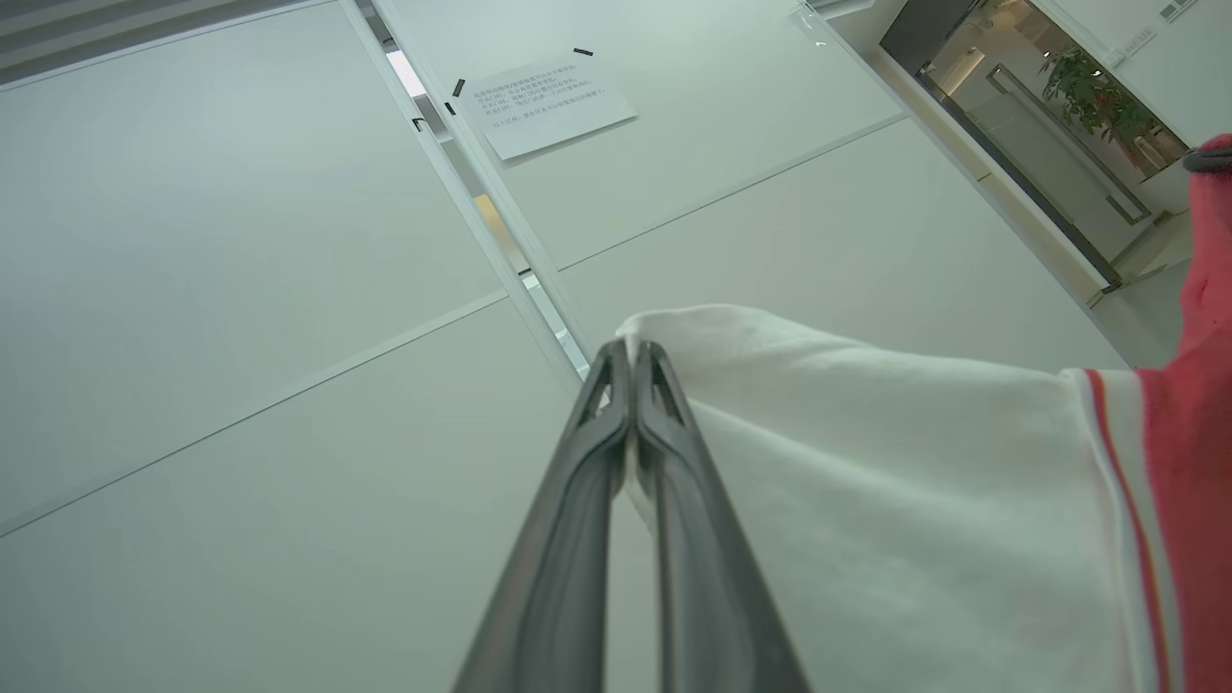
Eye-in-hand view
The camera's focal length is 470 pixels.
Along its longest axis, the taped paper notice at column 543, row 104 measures 24 cm.
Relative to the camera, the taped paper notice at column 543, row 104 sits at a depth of 75 cm.
